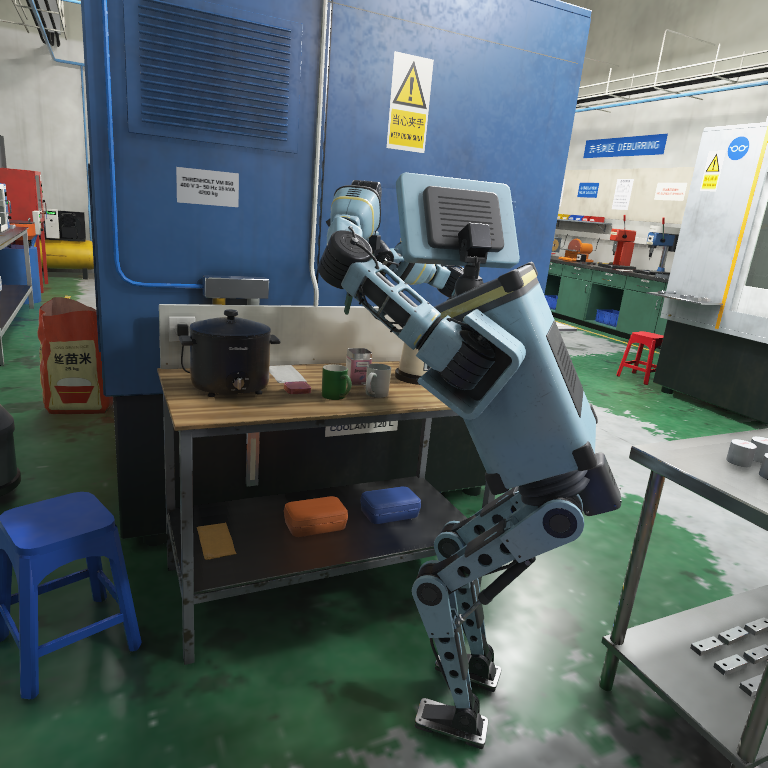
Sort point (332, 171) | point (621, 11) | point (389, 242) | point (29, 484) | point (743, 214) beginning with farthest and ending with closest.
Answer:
point (621, 11)
point (743, 214)
point (29, 484)
point (389, 242)
point (332, 171)

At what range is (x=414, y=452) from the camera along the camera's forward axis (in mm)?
2656

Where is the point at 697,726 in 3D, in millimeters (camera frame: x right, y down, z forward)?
(808, 882, 1485)

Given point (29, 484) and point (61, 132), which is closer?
point (29, 484)

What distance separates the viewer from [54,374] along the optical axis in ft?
11.226

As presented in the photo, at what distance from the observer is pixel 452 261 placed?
140.8cm

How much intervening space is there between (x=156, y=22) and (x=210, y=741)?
80.24 inches

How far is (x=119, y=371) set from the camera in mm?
1981

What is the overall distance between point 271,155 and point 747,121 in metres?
6.948

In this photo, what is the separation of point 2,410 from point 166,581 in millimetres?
1103

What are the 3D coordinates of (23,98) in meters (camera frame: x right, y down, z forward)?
(-4.978, -3.942, 7.959)

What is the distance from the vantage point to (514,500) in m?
1.560

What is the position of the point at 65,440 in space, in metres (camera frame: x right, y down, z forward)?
(-1.745, 0.310, 3.158)

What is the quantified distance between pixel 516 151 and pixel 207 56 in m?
1.238

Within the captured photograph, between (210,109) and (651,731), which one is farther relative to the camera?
(210,109)

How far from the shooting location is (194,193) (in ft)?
6.270

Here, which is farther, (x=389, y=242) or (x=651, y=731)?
(x=389, y=242)

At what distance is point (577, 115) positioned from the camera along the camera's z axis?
9038mm

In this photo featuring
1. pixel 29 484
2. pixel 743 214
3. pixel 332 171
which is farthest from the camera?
pixel 743 214

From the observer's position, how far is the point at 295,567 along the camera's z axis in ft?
6.031

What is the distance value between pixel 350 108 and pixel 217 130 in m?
0.480

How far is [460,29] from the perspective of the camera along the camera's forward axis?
6.959ft

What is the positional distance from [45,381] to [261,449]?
189.5 centimetres
